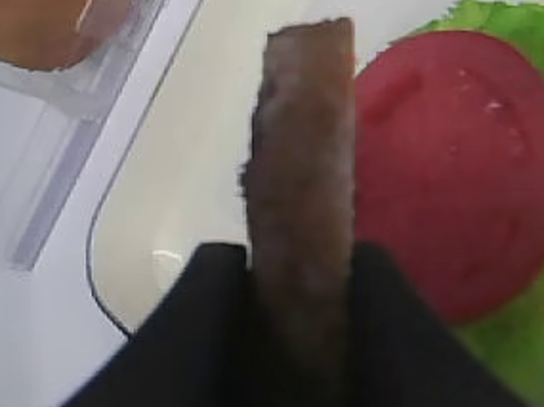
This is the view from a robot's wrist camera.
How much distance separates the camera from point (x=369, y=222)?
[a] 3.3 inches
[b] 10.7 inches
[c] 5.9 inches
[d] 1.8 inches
b
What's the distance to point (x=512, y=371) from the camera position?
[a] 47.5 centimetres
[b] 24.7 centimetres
b
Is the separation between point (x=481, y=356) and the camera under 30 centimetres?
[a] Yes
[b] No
a
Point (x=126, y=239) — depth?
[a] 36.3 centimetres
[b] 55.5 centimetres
a
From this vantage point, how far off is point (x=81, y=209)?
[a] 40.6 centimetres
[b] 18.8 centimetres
a
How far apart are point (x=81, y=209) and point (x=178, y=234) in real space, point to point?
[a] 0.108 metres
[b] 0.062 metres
b
